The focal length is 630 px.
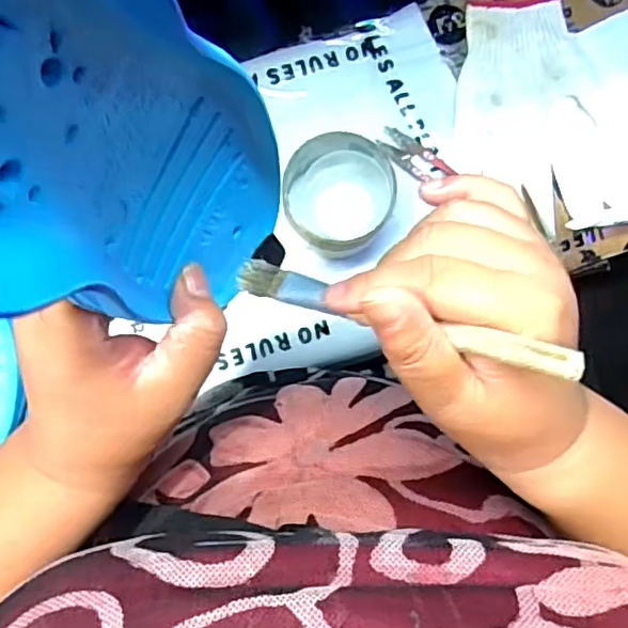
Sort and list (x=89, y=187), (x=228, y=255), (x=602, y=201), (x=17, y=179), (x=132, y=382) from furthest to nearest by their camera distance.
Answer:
(x=602, y=201) → (x=228, y=255) → (x=132, y=382) → (x=89, y=187) → (x=17, y=179)

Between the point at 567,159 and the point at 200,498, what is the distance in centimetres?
38.7

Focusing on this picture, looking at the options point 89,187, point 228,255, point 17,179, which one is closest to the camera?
point 17,179

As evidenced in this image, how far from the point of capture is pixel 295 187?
47.4 centimetres

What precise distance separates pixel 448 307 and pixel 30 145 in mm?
142

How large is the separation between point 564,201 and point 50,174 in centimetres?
45.2

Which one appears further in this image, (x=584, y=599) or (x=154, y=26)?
(x=584, y=599)

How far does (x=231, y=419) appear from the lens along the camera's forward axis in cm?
35.8

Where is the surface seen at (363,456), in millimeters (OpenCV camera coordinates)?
(25, 72, 317)

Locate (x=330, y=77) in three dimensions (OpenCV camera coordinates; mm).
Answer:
(13, -192, 509)

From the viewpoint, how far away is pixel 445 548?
223mm

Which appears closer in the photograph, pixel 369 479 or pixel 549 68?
pixel 369 479

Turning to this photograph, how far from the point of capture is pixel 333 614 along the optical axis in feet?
0.63

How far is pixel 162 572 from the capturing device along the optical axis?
0.667 ft

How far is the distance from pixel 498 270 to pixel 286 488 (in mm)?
147

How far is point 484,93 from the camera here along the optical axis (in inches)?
19.90

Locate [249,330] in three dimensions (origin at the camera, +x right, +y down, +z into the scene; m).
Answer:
(-0.051, 0.013, 0.490)

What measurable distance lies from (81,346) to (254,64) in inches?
13.76

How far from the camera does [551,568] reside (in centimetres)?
22.2

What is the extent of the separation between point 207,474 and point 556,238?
1.120ft

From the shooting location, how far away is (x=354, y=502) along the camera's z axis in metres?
0.29

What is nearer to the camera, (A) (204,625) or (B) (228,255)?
(A) (204,625)

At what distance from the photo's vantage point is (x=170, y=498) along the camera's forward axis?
0.32 m
